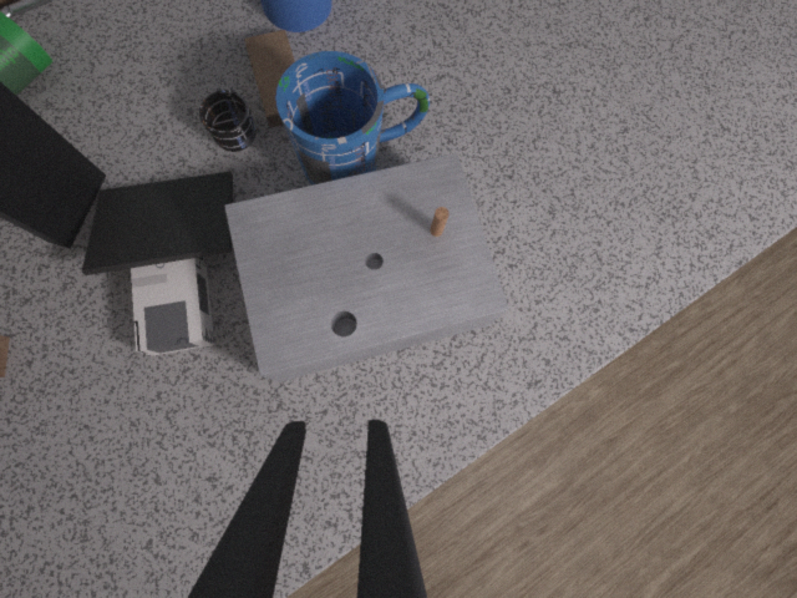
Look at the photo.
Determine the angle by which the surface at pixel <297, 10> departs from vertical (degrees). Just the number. 0
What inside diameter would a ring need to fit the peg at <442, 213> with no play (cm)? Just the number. 0.9
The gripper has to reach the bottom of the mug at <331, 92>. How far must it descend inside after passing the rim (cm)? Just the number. 8.6
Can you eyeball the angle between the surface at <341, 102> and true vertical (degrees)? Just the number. 3
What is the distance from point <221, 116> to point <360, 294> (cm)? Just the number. 22.3
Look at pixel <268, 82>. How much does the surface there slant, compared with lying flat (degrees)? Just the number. 0
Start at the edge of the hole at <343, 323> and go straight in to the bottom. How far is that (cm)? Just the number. 2.5
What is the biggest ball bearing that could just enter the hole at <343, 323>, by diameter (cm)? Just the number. 1.8
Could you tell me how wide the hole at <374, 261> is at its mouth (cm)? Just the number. 1.3
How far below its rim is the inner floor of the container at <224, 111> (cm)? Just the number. 2.4
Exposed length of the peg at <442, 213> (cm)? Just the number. 3.0
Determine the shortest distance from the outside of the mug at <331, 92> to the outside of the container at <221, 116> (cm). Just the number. 4.2
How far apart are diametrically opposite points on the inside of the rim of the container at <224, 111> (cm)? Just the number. 3.6
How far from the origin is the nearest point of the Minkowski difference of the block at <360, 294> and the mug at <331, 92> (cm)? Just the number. 1.4
